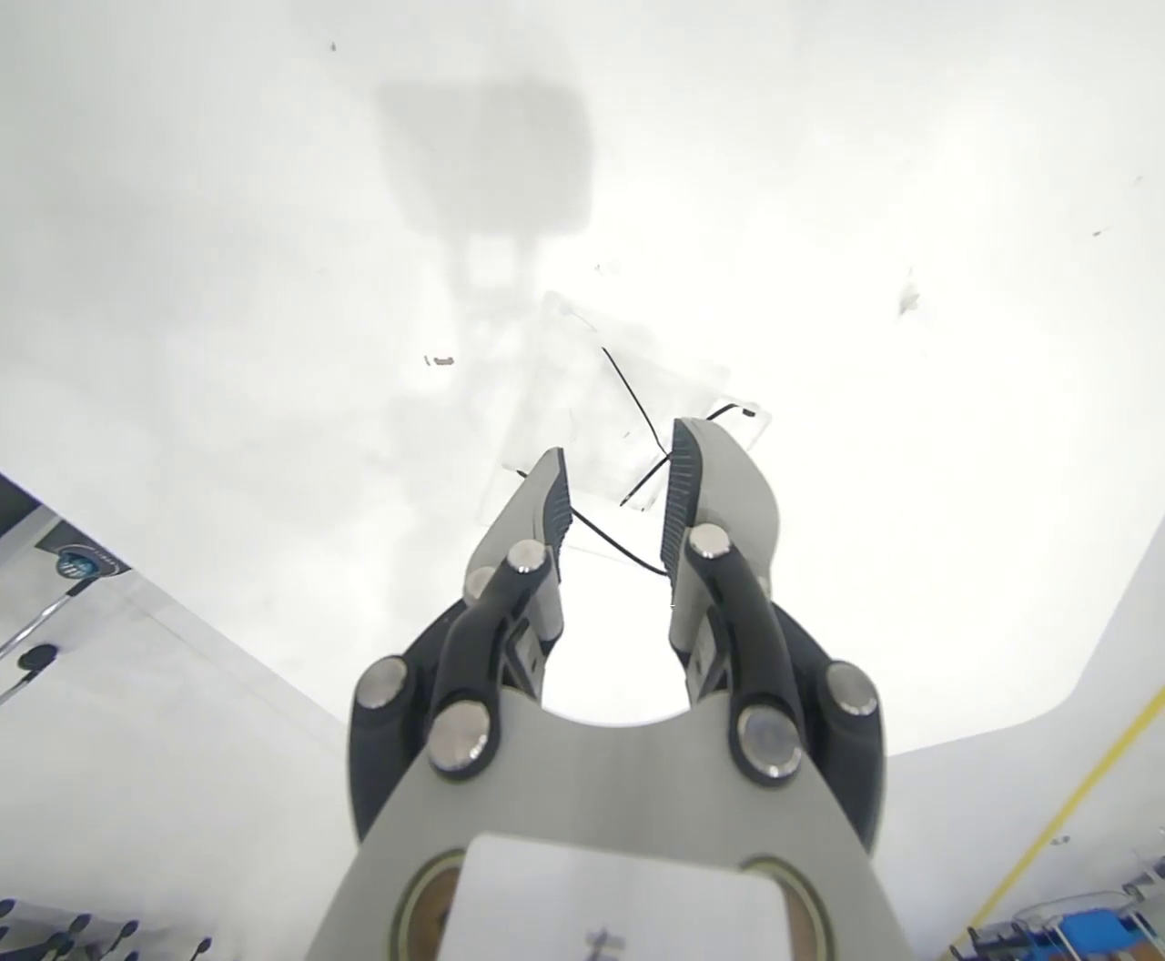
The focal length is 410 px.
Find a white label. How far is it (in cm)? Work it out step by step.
Location: (528, 899)
Endpoints: (454, 897), (783, 897)
Size in pixels = 783 − 454 = 329 px
Physical size ≈ 3.6 cm
Depth = focal length × physical size ÷ size in pixels = 410 × 3.6 ÷ 329 = 4.5 cm
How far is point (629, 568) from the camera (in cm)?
25.0
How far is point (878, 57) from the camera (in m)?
0.138
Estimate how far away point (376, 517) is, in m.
0.215
